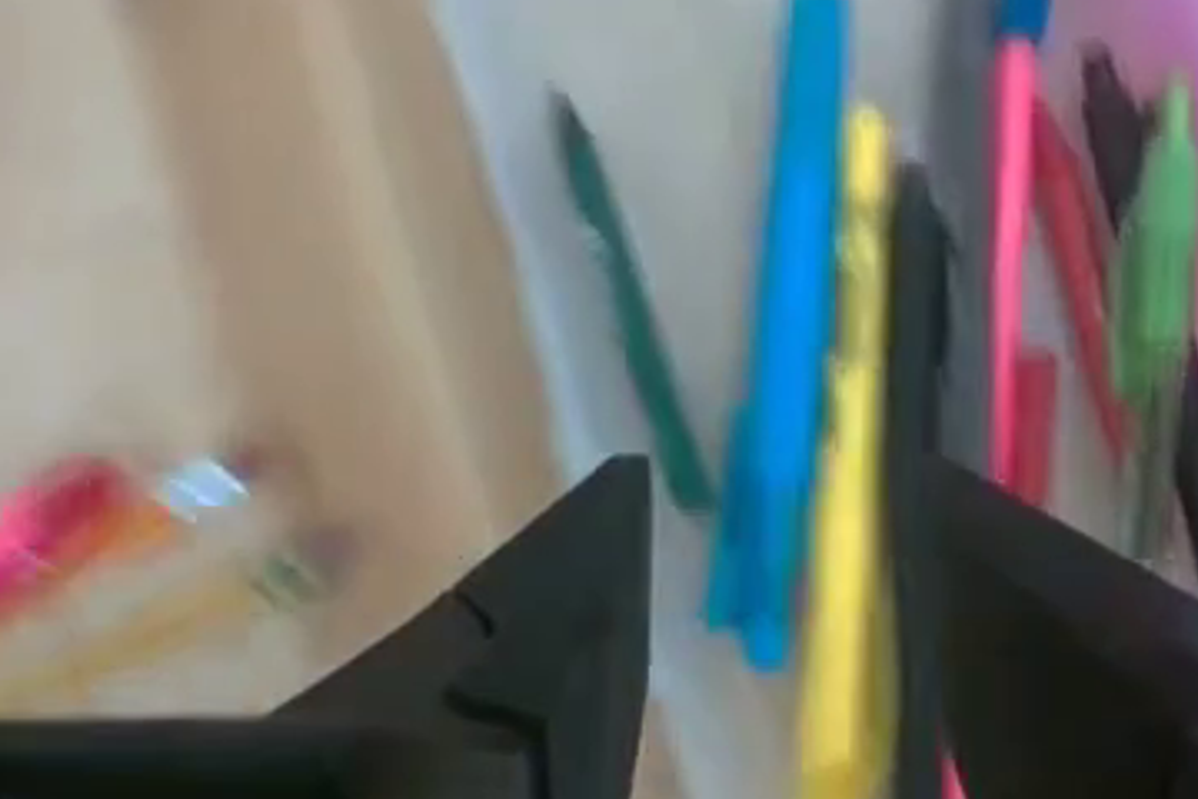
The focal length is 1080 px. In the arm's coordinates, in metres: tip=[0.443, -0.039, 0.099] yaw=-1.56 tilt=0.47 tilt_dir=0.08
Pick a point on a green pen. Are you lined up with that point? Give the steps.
Green pen: pixel (680, 454)
Spot straight below the gripper: (750, 465)
Gap right in the picture: about -0.013 m
Gap up in the picture: about 0.001 m
Picture right, in the arm's axes = (cos(yaw), sin(yaw)) = (cos(-1.56), sin(-1.56)) = (0.011, -1.000)
Picture up, in the arm's axes = (-sin(yaw), cos(yaw)) = (1.000, 0.011)
Move = gap right * picture right + gap up * picture up = -0.013 * (0.011, -1.000) + 0.001 * (1.000, 0.011) = (0.001, 0.013) m
Target = tip + move = (0.443, -0.039) + (0.001, 0.013) = (0.444, -0.026) m
Length of the move = sqrt(0.001^2 + 0.013^2) = 0.013 m
Lined up (within 0.02 m)? 0.013 < 0.02, so yes
